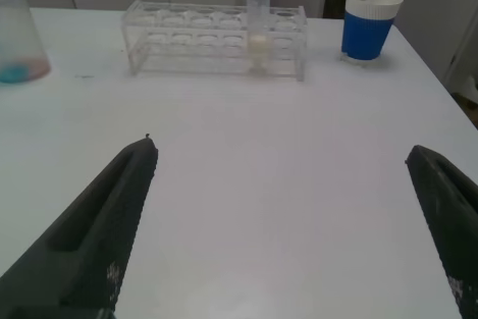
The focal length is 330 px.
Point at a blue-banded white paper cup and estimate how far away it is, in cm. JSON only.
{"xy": [371, 14], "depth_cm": 44.2}
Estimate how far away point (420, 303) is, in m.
0.229
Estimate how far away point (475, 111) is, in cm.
160.4
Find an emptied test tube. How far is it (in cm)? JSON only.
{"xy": [260, 41], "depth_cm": 43.1}
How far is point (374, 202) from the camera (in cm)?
29.6
